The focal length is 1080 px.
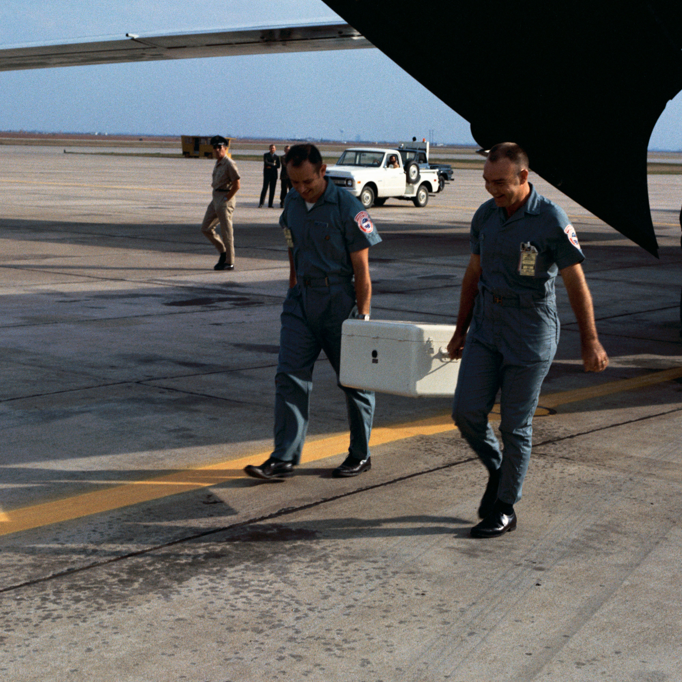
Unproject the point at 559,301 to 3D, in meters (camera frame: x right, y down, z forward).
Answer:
(2.87, -0.53, 14.35)

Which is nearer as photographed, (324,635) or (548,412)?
(324,635)

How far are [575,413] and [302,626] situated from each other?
4346 mm

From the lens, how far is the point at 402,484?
20.3 ft

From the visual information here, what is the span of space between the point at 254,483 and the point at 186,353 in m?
3.78

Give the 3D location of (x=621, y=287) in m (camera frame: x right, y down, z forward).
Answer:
(4.06, -0.77, 15.87)

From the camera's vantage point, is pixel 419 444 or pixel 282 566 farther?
pixel 419 444

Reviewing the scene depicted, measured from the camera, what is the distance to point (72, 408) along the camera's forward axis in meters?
7.57

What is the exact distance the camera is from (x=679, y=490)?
6.14m

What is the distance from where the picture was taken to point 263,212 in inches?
1165

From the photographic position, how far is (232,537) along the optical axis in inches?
204

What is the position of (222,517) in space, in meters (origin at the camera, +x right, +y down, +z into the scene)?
(-0.60, 0.89, 5.47)

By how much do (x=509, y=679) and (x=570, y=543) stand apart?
152cm

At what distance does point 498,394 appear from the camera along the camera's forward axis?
337 inches

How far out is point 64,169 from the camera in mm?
52769

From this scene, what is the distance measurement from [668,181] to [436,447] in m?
58.3

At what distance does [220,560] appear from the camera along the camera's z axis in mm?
4873

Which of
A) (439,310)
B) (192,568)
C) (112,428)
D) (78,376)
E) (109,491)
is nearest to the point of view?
(192,568)

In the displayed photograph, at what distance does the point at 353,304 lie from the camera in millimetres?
6133

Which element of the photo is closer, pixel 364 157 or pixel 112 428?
pixel 112 428

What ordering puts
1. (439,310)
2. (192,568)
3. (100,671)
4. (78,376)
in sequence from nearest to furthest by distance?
(100,671)
(192,568)
(78,376)
(439,310)

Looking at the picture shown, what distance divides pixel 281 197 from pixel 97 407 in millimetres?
27027

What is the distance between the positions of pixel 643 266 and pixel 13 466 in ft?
48.1
